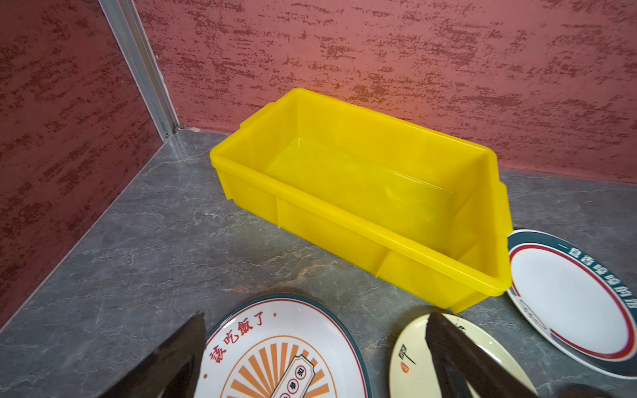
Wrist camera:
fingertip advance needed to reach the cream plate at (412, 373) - 2.9 inches
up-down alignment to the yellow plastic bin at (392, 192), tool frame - 3.4 inches down
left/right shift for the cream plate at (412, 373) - 4.1 inches to the right
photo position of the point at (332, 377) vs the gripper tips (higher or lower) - lower
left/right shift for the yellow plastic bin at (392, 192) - 5.6 inches to the right
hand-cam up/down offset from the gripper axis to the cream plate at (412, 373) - 7.0 inches down
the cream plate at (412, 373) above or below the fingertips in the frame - below
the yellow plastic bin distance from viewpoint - 16.0 inches
